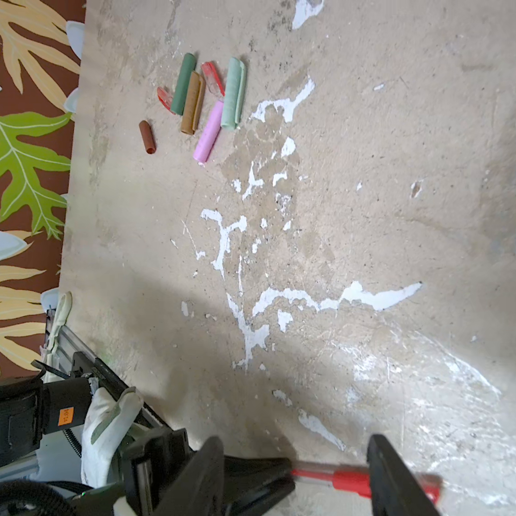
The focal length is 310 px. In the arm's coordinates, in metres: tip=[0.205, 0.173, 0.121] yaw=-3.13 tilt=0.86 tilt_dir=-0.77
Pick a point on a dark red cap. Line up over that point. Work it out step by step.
Dark red cap: at (147, 137)
Spot straight below the gripper: (417, 387)
Error right in the image ≈ -0.310 m
Error up in the image ≈ 0.240 m
Image right, in the arm's axes = (cos(yaw), sin(yaw)) = (cos(-3.13), sin(-3.13)) = (-1.000, -0.012)
Image up, in the arm's axes = (-sin(yaw), cos(yaw)) = (0.012, -1.000)
Move = error right × image right + error up × image up = -0.310 × (-1.000, -0.012) + 0.240 × (0.012, -1.000) = (0.313, -0.236) m
Target = tip + move = (0.205, 0.173) + (0.313, -0.236) = (0.518, -0.063) m
Distance to move = √(0.313² + (-0.236)²) = 0.392 m
Lined up before moving (within 0.02 m)? 0.392 ≥ 0.02, so no
